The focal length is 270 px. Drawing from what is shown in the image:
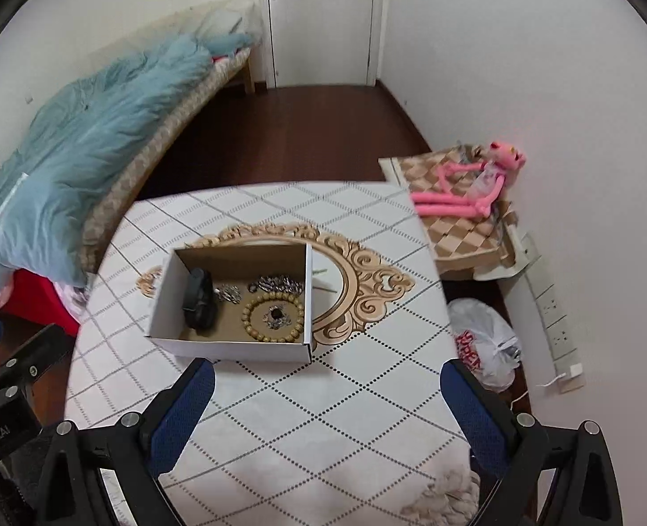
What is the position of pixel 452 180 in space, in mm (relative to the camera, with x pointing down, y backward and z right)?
(-286, -826, 433)

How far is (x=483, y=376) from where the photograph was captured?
546 mm

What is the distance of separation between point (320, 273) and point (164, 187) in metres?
1.246

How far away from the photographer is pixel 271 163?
1.284 metres

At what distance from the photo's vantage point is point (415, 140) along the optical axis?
142.5cm

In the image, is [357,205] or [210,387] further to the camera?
[357,205]

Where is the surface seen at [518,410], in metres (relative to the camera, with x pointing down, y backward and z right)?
(0.421, -0.567, 0.577)

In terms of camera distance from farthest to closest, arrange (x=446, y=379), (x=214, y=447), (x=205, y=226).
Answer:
(x=205, y=226) > (x=214, y=447) > (x=446, y=379)

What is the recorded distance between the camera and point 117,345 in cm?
30.1

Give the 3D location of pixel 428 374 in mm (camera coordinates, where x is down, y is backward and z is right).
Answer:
(130, -287, 124)

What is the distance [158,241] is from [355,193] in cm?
35.3

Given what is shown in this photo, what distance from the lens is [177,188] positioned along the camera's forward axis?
1.200 meters

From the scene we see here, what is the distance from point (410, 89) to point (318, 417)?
1735mm

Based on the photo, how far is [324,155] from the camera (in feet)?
4.335

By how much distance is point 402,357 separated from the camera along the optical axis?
0.301m

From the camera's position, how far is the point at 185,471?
21.5 cm

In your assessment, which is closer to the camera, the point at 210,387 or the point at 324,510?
the point at 210,387

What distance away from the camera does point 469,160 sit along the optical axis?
810 millimetres

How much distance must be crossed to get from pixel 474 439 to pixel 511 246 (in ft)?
2.526

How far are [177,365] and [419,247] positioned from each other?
1.236 feet

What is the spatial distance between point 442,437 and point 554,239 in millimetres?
582

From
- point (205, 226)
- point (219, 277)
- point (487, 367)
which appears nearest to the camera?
point (219, 277)

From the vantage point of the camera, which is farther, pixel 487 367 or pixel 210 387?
pixel 487 367
